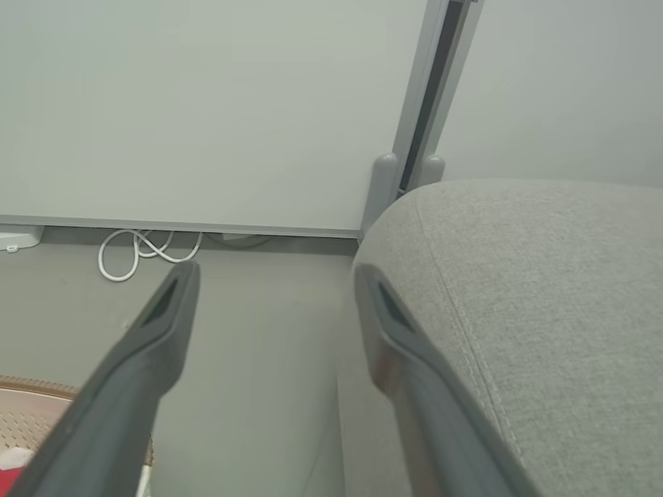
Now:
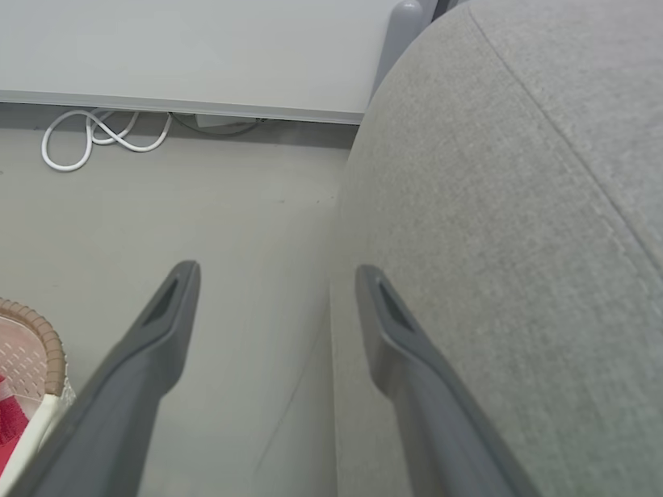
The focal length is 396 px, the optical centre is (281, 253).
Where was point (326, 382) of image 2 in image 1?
[337, 459]
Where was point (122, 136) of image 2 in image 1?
[162, 250]
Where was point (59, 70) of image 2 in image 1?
[117, 203]
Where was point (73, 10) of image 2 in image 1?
[134, 163]
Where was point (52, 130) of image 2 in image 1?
[106, 245]
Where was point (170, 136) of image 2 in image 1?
[202, 249]
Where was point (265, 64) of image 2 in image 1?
[279, 197]
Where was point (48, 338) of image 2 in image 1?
hidden
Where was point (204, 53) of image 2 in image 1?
[232, 190]
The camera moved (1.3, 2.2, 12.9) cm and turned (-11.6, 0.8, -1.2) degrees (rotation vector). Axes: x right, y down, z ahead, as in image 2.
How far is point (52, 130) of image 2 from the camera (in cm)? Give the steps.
Same point in image 1: (106, 245)
Lens distortion: small
With the camera's turn undone = (106, 245) rotated by (11.6, -0.8, 1.2) degrees = (96, 159)
Shift in x = 96 - 52 = 44 px
Pixels from centre = 96 - 281 = -185 px
Depth = (focal length × move right - pixels from centre × move ahead) / shift = (396 × 1.3 - (-185) × 12.9) / 44 = (514.8 - (-2386.5)) / 44 = 2901.3 / 44 = 65.9 cm
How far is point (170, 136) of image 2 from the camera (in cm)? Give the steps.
Same point in image 1: (202, 249)
Lens distortion: small
With the camera's turn undone = (202, 249) rotated by (11.6, -0.8, 1.2) degrees = (195, 166)
Shift in y = 166 - 136 = 30 px
Pixels from centre = 166 - 253 = -87 px
Depth = (focal length × move down - pixels from centre × move ahead) / shift = (396 × 2.2 - (-87) × 12.9) / 30 = (871.2 - (-1122.3)) / 30 = 1993.5 / 30 = 66.5 cm
